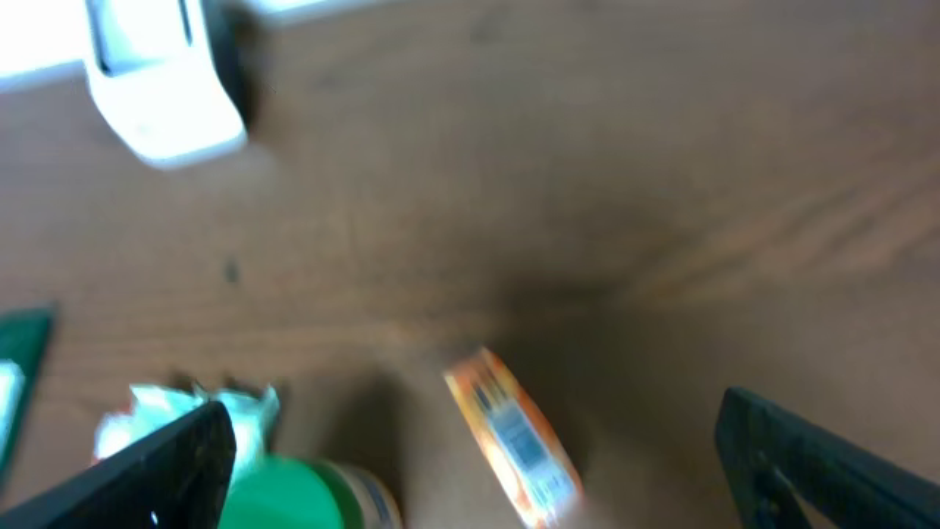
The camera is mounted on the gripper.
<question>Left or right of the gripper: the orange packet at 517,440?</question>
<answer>right</answer>
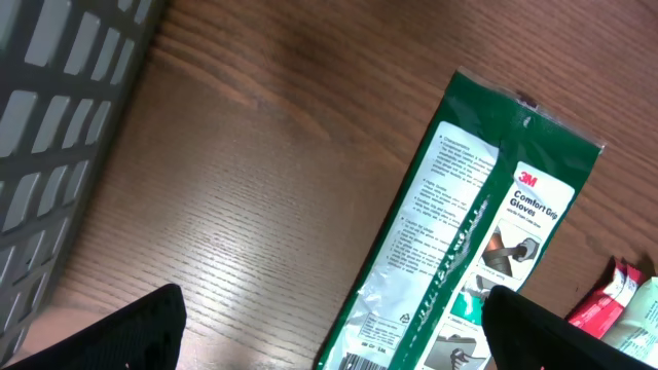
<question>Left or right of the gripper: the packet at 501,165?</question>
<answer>right</answer>
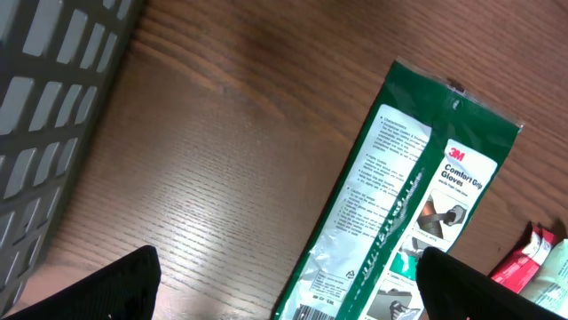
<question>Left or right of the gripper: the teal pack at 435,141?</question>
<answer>right</answer>
